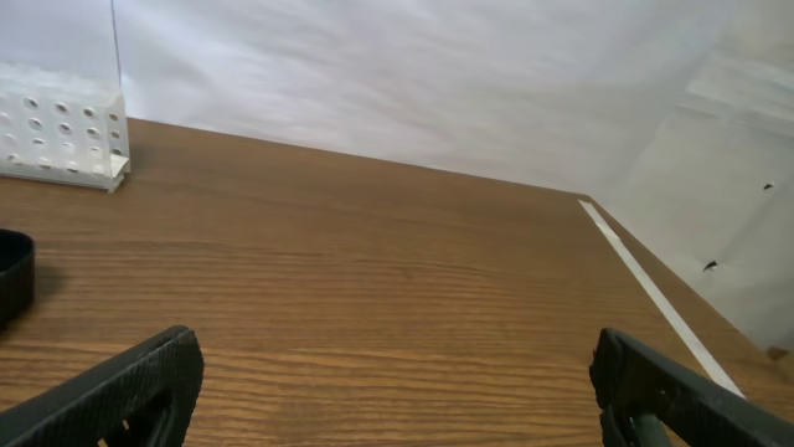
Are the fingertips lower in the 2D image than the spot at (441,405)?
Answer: No.
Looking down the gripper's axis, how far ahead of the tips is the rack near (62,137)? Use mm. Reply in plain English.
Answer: To be level with the rack near (62,137), the gripper must still advance 288 millimeters.
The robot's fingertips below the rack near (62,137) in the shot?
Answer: Yes.
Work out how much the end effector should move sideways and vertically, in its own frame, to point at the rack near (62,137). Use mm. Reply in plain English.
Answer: The alignment correction needed for the rack near (62,137) in the gripper's frame is 312 millimeters left and 29 millimeters down.
